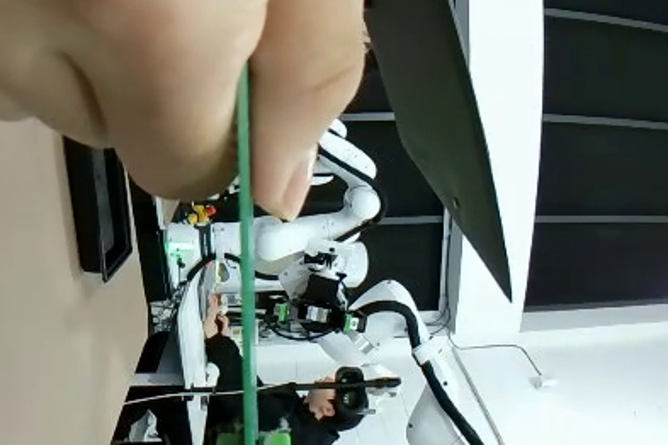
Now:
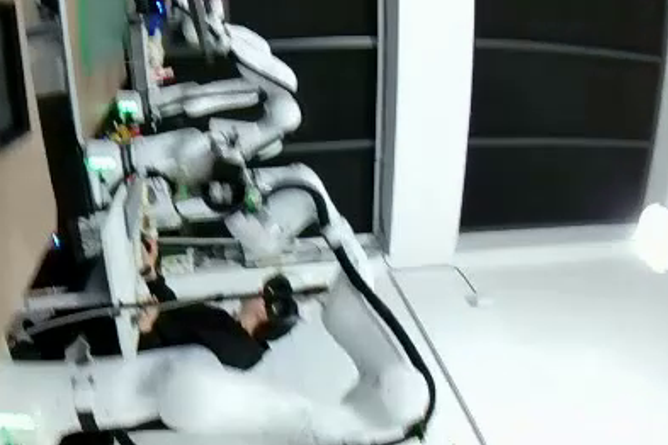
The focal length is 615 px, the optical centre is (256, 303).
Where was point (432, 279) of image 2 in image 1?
[496, 358]
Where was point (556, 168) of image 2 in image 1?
[620, 246]
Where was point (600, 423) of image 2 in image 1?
out of view
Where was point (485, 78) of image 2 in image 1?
[552, 156]
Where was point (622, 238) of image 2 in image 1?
out of view
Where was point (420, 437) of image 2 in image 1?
out of view
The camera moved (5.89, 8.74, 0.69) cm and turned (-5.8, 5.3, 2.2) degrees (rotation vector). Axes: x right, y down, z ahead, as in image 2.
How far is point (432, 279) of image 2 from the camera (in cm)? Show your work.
In image 1: (496, 358)
Lens distortion: too large to triangulate
Estimated depth ~ 486.9 cm
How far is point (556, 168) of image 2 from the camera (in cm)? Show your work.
In image 1: (620, 246)
Lens distortion: too large to triangulate
Estimated depth ~ 501.1 cm
